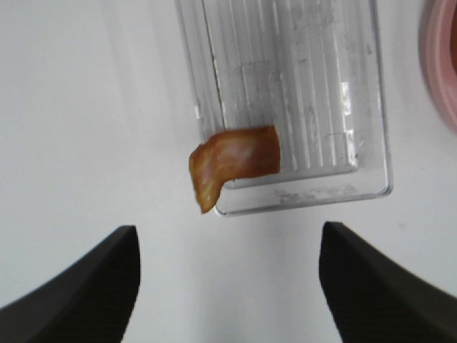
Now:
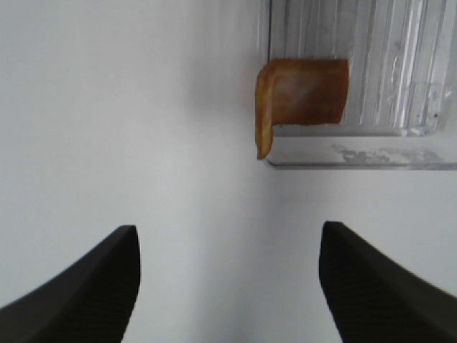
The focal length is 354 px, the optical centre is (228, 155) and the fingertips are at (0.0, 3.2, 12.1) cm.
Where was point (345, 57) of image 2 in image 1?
[272, 123]
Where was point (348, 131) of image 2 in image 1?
[286, 178]
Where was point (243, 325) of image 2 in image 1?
out of view
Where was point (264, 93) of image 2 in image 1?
[196, 167]
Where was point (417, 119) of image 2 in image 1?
[342, 160]
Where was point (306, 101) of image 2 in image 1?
[250, 159]
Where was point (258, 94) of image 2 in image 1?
[191, 169]
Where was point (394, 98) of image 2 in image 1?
[317, 148]
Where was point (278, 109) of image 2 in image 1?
[227, 169]
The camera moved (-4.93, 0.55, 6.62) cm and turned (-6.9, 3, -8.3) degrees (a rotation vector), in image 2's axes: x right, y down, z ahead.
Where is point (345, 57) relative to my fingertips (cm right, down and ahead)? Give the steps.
Same point in image 1: (272, 123)
Lens distortion: small
Corrected for the turn = (272, 123) rotated by (6.9, -3, 8.3) degrees = (261, 85)
Parallax in x = 261 - 345 = -84 px
Pixels from centre = 261 - 228 = 33 px
Depth = (focal length · move right - pixels from centre · move ahead) / parallax = (354 · (-4.93) - 33 · 6.62) / (-84) = (-1745.22 - 218.46) / (-84) = -1963.68 / (-84) = 23.4 cm
Right of the camera = (x - centre x) · depth / focal length = (345 - 228) · 23.4 / 354 = 7.7 cm
Down from the camera = (y - centre y) · depth / focal length = (57 - 155) · 23.4 / 354 = -6.5 cm
From the fingertips = (right, down, depth) - fingertips = (7.7, -6.5, 23.4) - (0.0, 3.2, 12.1) = (7.7, -9.7, 11.3) cm
Between the fingers? no
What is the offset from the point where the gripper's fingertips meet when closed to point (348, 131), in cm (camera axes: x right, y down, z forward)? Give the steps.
Same point in image 1: (286, 178)
Lens distortion: small
Corrected for the turn = (286, 178) rotated by (6.9, -3, 8.3) degrees = (266, 142)
Parallax in x = 266 - 348 = -82 px
Pixels from centre = 266 - 228 = 38 px
Depth = (focal length · move right - pixels from centre · move ahead) / parallax = (354 · (-4.93) - 38 · 6.62) / (-82) = (-1745.22 - 251.56) / (-82) = -1996.78 / (-82) = 24.4 cm
Right of the camera = (x - centre x) · depth / focal length = (348 - 228) · 24.4 / 354 = 8.3 cm
Down from the camera = (y - centre y) · depth / focal length = (131 - 155) · 24.4 / 354 = -1.7 cm
From the fingertips = (right, down, depth) - fingertips = (8.3, -1.7, 24.4) - (0.0, 3.2, 12.1) = (8.3, -4.9, 12.3) cm
Between the fingers? no
